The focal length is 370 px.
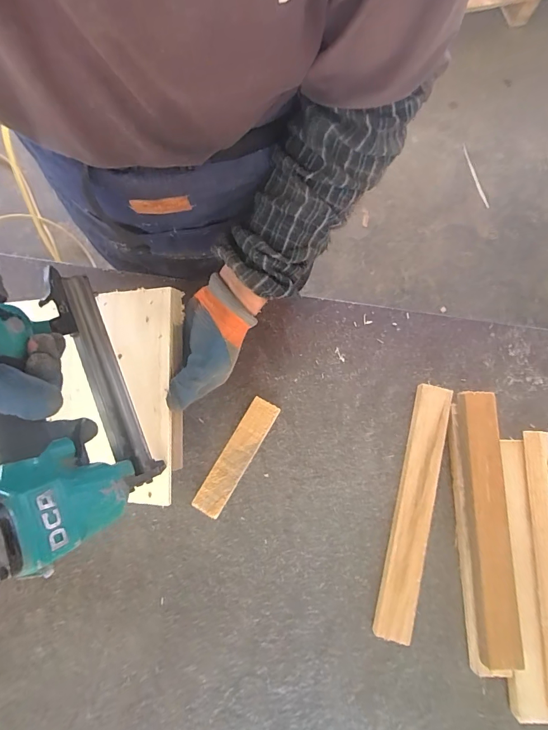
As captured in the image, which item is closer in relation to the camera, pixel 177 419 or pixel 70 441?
pixel 70 441

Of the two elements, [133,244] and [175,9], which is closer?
[175,9]

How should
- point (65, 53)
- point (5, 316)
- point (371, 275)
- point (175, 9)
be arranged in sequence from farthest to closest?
point (371, 275), point (5, 316), point (65, 53), point (175, 9)

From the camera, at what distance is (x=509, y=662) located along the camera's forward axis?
39.4 cm

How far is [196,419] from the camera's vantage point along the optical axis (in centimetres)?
48.6

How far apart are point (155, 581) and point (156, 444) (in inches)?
7.67

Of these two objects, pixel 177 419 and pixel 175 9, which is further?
pixel 177 419

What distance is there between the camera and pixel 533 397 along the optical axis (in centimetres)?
49.5

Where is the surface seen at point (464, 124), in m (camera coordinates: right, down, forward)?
(0.764, -0.967, 1.481)

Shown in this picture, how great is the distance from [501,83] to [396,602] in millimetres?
2005

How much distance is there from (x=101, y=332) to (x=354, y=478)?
13.54 inches

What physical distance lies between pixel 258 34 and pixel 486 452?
0.458 m

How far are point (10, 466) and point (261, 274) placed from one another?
0.257m

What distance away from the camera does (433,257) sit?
1.392 m

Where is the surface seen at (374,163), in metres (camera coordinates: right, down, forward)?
(0.093, -0.186, 0.341)

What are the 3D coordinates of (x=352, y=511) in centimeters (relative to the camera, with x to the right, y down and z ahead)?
(9.9, 18.5, 46.3)

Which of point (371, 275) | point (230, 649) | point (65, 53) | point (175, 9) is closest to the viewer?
point (175, 9)

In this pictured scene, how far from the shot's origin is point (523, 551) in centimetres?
44.0

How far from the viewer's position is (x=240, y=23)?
8.52 inches

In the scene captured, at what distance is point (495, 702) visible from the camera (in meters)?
0.427

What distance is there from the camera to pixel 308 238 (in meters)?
0.372

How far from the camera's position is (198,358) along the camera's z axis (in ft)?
1.228

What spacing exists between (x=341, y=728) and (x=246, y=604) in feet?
0.552
